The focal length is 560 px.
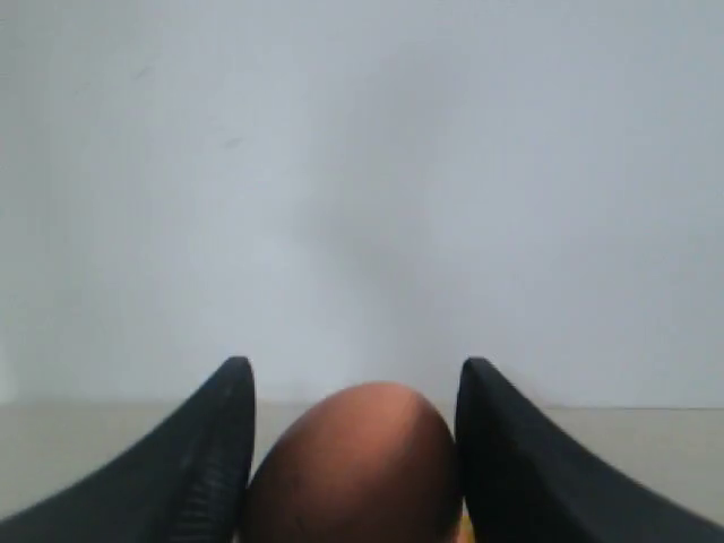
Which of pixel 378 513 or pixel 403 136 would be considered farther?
pixel 403 136

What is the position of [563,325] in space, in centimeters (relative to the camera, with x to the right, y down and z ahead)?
(19.6, 7.4, 53.8)

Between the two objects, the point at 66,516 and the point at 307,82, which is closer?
the point at 66,516

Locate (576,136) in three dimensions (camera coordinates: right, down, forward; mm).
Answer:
(181, -94, 470)

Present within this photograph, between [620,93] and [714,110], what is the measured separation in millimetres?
67

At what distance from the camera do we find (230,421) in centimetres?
9.7

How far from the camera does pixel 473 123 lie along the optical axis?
19.16 inches

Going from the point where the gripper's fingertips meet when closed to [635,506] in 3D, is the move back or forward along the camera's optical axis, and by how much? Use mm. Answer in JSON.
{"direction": "back", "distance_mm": 52}

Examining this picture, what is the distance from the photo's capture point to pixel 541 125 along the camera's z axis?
47.6cm

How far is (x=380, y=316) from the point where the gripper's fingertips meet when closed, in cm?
46.3

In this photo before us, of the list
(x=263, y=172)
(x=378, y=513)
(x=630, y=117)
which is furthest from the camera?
(x=263, y=172)

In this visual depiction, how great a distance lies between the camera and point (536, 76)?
18.14 inches

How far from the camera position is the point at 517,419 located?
91 mm

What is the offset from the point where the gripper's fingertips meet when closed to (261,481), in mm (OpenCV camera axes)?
(-17, 11, -18)

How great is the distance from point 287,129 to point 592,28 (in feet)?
0.882

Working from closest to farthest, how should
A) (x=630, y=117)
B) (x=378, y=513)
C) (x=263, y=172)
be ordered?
(x=378, y=513) → (x=630, y=117) → (x=263, y=172)

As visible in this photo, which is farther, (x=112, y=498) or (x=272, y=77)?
(x=272, y=77)

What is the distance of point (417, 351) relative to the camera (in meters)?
0.589

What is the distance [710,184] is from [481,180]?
180 millimetres

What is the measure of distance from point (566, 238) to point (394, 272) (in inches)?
6.47

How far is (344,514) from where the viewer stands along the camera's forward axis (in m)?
0.090

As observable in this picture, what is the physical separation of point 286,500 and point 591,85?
44.2 centimetres

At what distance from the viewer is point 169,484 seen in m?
0.072

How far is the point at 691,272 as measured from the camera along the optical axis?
0.480 metres

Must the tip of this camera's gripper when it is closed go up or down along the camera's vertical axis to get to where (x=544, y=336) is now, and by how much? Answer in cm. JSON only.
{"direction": "down", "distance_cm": 5.5}

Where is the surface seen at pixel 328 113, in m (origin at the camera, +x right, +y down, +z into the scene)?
(-0.029, -0.123, 0.510)

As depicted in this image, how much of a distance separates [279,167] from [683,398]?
436 millimetres
